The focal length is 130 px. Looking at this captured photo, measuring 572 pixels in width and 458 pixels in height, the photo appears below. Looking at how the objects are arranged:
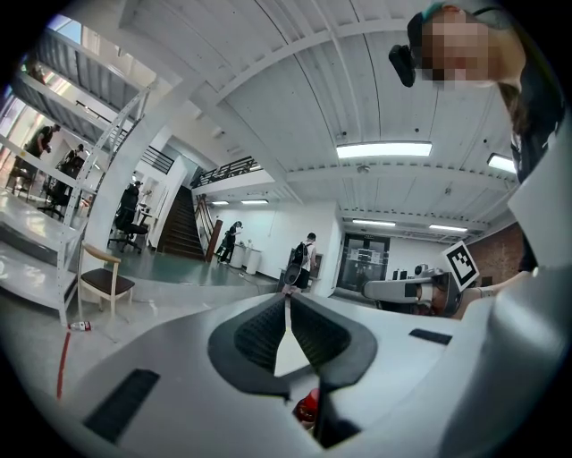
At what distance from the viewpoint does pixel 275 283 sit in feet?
10.950

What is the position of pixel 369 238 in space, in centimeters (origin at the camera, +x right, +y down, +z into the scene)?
(346.9, 42.1, 504.4)

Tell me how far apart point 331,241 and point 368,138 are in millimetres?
2516

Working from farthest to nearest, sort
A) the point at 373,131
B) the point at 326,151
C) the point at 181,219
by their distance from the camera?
the point at 181,219, the point at 326,151, the point at 373,131

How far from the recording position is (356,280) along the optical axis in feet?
15.896

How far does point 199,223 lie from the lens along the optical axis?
4.639 metres

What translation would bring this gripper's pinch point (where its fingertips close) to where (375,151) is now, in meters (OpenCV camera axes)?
(1.098, -0.994, 1.233)

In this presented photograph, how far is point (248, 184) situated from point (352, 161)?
261.8 centimetres

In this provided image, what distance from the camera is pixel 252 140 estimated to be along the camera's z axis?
2.066 meters

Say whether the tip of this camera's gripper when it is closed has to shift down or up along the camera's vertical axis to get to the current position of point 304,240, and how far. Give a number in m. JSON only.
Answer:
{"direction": "down", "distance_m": 0.272}

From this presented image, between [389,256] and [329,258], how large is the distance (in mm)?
2984

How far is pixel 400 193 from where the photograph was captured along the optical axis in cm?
243.3

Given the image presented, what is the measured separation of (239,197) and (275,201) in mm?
1554

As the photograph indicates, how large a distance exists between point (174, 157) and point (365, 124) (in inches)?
331.13

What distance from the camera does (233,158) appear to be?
7136 millimetres

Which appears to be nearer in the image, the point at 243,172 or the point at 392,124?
the point at 392,124

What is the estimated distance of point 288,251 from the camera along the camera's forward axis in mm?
3743

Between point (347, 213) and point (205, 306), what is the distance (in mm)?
4288

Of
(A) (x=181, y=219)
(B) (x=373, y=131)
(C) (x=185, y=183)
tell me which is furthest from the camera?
(C) (x=185, y=183)

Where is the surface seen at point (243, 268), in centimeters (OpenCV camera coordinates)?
(-133.5, 129.4, 409.6)

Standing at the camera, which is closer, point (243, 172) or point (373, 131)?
point (373, 131)

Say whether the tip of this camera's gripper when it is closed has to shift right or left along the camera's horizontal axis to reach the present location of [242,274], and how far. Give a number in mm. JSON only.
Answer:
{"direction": "left", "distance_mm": 1141}

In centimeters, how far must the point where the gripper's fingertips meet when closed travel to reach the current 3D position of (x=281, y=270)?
348.4

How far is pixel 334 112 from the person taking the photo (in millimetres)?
1364

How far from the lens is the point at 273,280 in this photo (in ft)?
11.771

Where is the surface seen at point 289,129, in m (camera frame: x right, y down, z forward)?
(0.056, -1.540, 1.824)

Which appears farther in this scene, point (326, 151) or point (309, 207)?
point (309, 207)
